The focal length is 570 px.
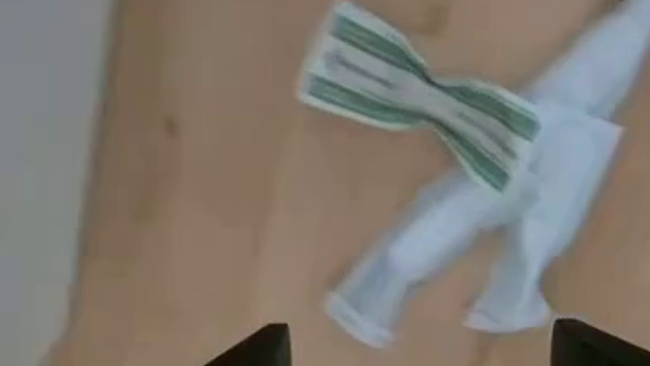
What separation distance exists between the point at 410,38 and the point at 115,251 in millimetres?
130

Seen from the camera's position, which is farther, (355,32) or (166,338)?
(166,338)

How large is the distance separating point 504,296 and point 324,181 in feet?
0.261

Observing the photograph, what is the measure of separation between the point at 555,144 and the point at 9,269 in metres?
0.185

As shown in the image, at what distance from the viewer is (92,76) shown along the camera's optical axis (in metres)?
0.202

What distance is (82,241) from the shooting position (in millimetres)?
215

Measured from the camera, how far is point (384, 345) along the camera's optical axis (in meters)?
0.215

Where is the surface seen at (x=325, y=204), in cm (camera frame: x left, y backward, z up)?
(-0.1, -20.7, -0.8)

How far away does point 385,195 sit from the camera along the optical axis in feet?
0.670

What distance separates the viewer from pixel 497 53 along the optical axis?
19.3 centimetres

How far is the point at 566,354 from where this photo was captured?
94mm

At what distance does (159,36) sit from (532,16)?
12.3 cm

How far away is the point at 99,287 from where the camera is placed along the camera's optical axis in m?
0.218

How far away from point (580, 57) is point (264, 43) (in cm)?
10.5

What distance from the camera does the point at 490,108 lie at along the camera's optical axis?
0.192 meters

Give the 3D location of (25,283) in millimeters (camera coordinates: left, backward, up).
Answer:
(101, -198, -34)

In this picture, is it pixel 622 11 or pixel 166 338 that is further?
pixel 166 338

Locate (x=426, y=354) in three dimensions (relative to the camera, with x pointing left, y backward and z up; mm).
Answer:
(-39, -214, -66)

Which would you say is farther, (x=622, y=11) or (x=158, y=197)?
(x=158, y=197)

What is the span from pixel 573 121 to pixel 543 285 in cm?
6.1

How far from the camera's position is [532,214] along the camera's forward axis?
19.9 cm
